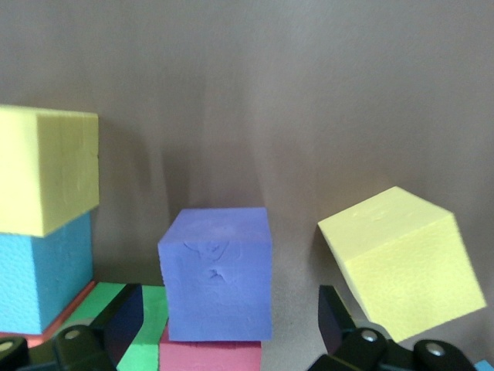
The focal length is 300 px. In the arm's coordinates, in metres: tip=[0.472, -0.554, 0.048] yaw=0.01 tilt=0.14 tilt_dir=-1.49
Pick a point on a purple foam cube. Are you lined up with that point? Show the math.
Purple foam cube: pixel (217, 272)
Where the gripper would land: (230, 302)
Gap right in the picture ≈ -0.006 m
Gap up in the picture ≈ 0.024 m
Picture right, in the arm's axes = (cos(yaw), sin(yaw)) = (cos(0.01), sin(0.01)) = (1.000, 0.010)
Picture up, in the arm's axes = (-sin(yaw), cos(yaw)) = (-0.010, 1.000)
Move = gap right · picture right + gap up · picture up = -0.006 · (1.000, 0.010) + 0.024 · (-0.010, 1.000) = (-0.006, 0.024) m
New position = tip + move = (0.472, -0.554) + (-0.006, 0.024) = (0.466, -0.530) m
Distance to move = √((-0.006)² + 0.024²) = 0.025 m
Lined up (within 0.02 m)? 0.025 ≥ 0.02, so no
